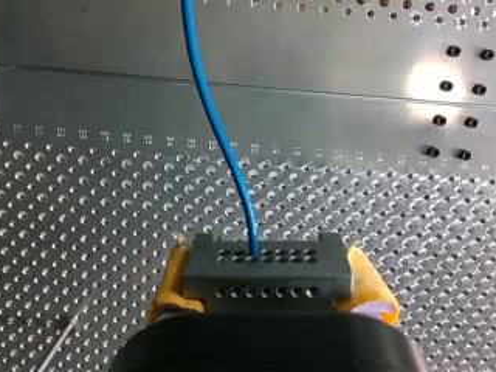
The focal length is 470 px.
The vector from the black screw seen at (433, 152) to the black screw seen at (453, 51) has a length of 3.6 inches.
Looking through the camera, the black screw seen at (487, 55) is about 16.3 inches away.
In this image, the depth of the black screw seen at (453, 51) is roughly 16.1 inches.
